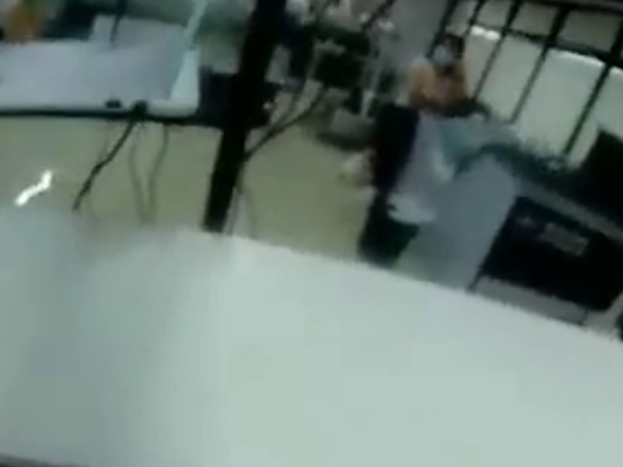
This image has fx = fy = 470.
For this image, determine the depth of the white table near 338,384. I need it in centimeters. 33.2 cm
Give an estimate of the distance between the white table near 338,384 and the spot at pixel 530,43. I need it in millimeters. 5289 mm
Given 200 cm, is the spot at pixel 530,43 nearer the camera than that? No
